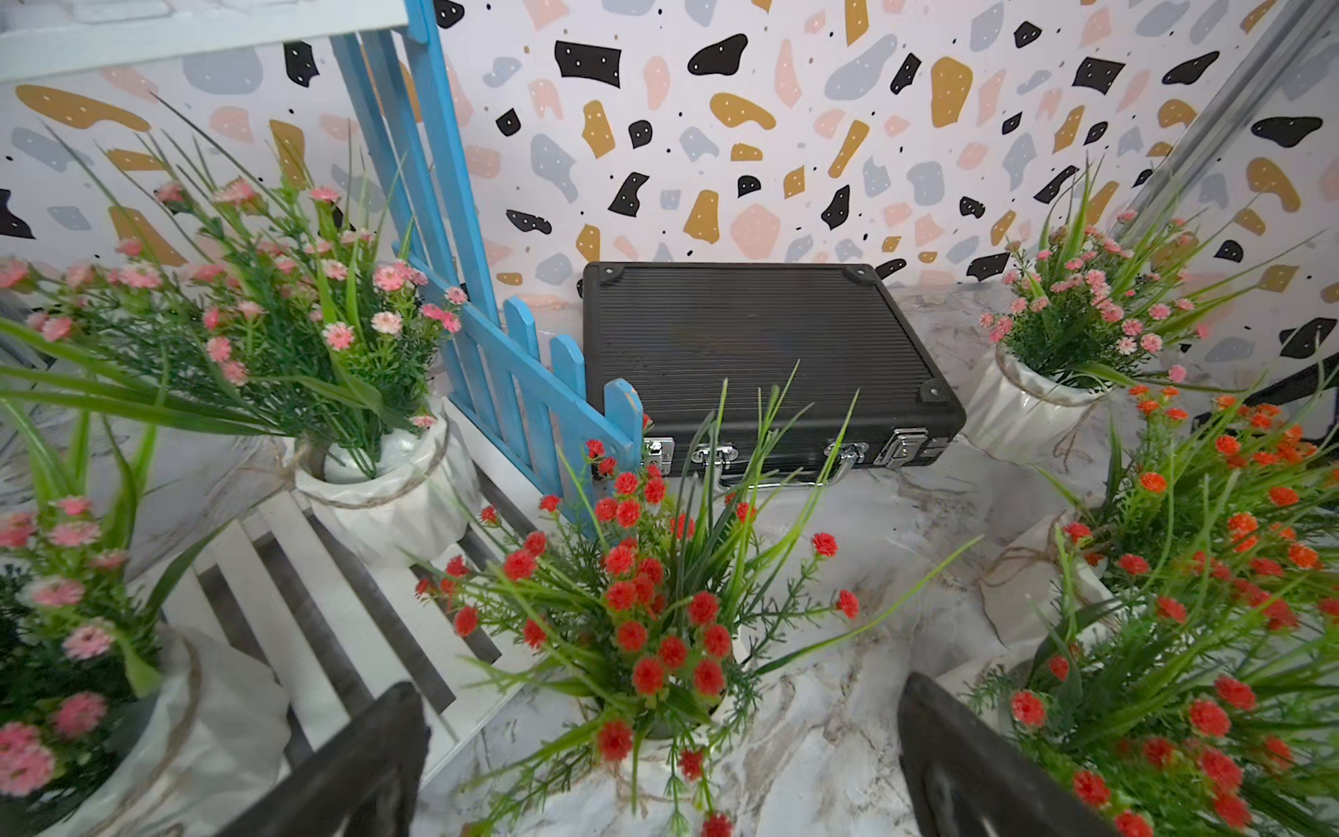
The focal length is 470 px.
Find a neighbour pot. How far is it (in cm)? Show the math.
Pixel: (1025, 411)
Edges: (1003, 459), (1042, 375)
Span in pixels = sqrt((1042 - 1003)^2 + (459 - 375)^2) = 93 px
Actual span: about 7.4 cm
Distance = focal length * actual span / span in pixels = 470 * 7.4 / 93 = 37.4 cm
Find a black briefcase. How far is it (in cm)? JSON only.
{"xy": [685, 323], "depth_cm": 39.2}
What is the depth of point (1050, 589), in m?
0.283
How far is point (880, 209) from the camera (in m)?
0.505
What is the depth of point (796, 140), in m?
0.441
